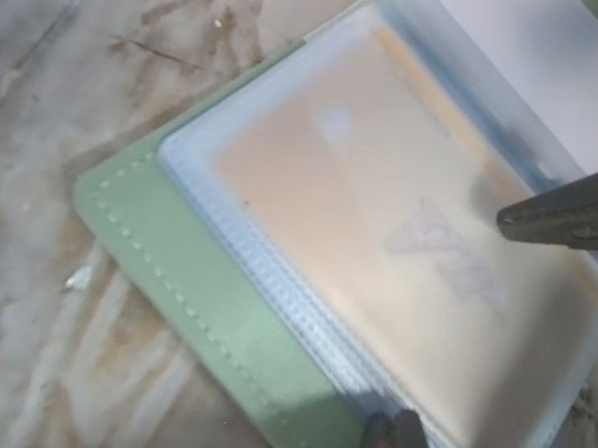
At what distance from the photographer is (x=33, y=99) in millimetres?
103

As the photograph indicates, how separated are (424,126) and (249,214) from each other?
4.6cm

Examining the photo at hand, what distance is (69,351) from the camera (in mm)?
97

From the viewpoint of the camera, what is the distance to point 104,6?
0.109 meters

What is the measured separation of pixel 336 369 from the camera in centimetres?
9.9

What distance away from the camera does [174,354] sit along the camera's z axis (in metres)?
0.100

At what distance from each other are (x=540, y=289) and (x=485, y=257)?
17 millimetres

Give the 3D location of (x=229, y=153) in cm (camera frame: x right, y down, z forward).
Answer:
(-1.3, -1.3, 10.0)

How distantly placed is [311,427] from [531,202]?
6.1 centimetres

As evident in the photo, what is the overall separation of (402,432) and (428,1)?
0.096 m

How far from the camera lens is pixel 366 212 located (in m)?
0.105

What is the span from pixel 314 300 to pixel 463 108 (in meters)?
0.058

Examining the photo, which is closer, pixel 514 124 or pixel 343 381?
pixel 343 381

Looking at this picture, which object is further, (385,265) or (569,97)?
(569,97)

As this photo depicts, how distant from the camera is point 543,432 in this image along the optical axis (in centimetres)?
10.6

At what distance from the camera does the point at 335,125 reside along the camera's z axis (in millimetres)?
107

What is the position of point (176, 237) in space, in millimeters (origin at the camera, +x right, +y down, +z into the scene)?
(-22, 2, 98)

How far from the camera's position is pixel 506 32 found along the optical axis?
0.125m

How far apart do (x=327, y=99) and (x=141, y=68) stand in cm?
4.0

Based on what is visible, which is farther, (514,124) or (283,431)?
(514,124)

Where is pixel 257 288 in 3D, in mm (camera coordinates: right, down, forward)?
(-7, 11, 99)
